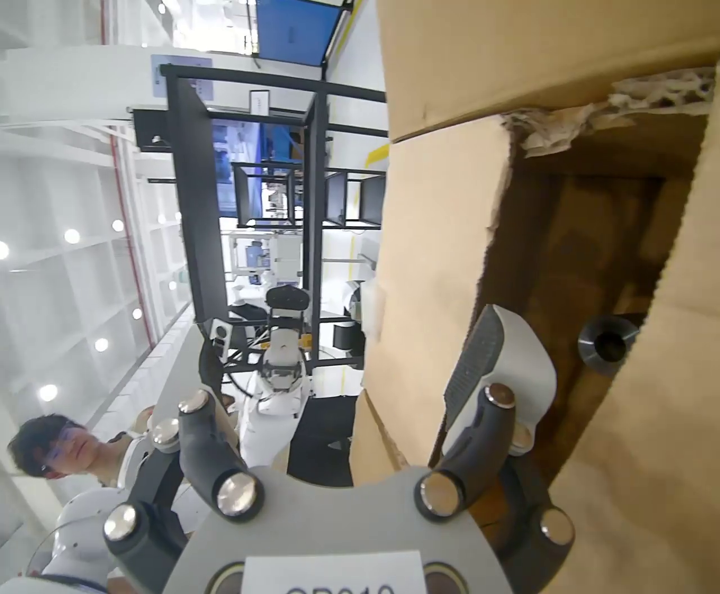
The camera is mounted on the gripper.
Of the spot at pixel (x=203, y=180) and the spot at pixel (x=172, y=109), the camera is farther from the spot at pixel (x=203, y=180).
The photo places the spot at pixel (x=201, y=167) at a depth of 29 inches.
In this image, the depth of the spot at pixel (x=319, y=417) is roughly 38 inches.
